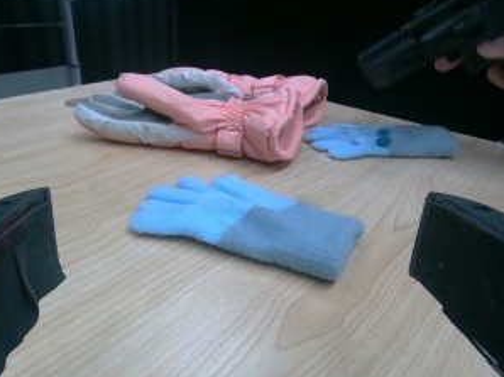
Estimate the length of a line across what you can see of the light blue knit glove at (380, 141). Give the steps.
Real size: about 13.7 cm
Edge pixels: (306, 141), (455, 141)
Size in the image = 455 - 306 = 149 px
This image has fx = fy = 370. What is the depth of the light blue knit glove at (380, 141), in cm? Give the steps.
Distance from the camera = focal length * real size / size in the image = 370 * 13.7 / 149 = 34.0 cm
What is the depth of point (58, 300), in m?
0.177
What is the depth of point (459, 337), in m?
0.162
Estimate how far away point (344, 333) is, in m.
0.163
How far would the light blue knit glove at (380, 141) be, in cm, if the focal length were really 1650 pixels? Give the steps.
Distance from the camera = focal length * real size / size in the image = 1650 * 13.7 / 149 = 151.7 cm
